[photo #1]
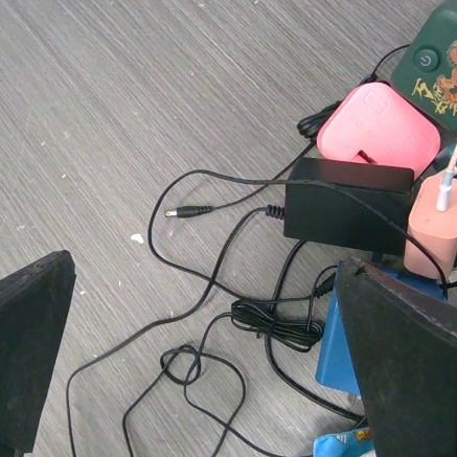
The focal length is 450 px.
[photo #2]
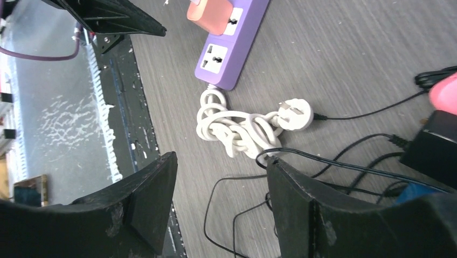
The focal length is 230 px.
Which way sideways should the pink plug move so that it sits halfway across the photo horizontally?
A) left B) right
A
